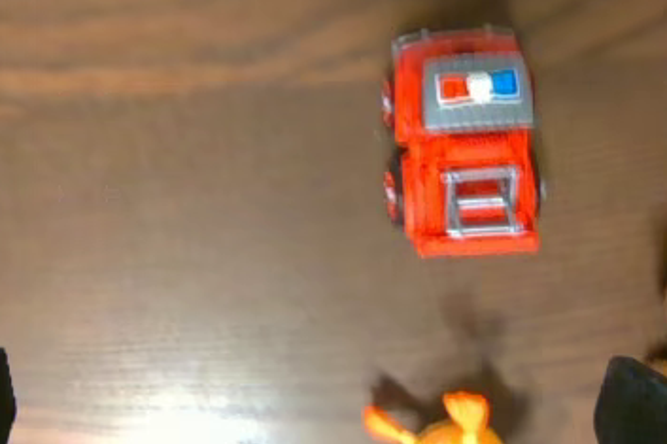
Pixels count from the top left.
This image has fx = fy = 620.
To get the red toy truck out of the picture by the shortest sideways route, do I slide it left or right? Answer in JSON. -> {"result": "right"}
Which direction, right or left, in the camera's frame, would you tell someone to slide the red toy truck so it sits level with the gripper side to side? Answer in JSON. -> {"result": "left"}
